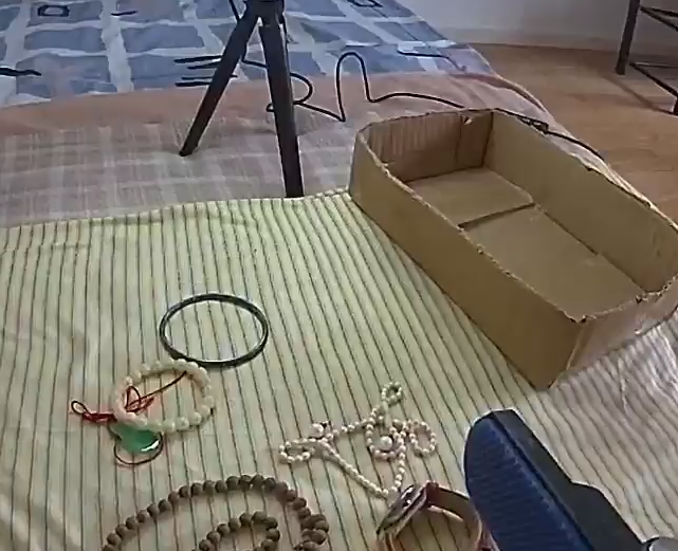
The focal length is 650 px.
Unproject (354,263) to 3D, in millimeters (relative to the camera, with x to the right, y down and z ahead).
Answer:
(12, -9, 489)

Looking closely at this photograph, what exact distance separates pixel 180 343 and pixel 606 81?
1.94m

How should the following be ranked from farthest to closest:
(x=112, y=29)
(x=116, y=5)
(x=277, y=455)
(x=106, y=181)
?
(x=116, y=5) → (x=112, y=29) → (x=106, y=181) → (x=277, y=455)

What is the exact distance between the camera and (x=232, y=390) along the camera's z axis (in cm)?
37.8

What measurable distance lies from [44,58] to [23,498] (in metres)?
0.68

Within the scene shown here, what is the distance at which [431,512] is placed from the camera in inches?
13.07

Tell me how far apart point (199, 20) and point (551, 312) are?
84.1 centimetres

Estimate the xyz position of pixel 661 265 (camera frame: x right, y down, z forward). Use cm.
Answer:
(26.0, -0.3, 47.5)

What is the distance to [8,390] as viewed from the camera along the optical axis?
13.67 inches

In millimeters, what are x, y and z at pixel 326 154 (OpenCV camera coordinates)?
(-11, -116, 624)

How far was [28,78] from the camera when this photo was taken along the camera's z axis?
729 mm

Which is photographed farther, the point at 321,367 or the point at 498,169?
the point at 498,169

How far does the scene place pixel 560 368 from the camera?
38.8 centimetres

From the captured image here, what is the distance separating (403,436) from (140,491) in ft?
0.49

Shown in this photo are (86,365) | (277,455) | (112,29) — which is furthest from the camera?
(112,29)

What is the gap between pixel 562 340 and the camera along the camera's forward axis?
378 mm

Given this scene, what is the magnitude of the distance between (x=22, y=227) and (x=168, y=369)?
0.623ft

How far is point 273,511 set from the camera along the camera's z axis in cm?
31.9

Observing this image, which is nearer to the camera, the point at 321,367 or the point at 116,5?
the point at 321,367

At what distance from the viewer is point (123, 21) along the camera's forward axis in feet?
3.14

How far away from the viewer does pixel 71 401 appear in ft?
1.15

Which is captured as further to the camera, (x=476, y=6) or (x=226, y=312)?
(x=476, y=6)

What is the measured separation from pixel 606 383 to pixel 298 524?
0.23 metres
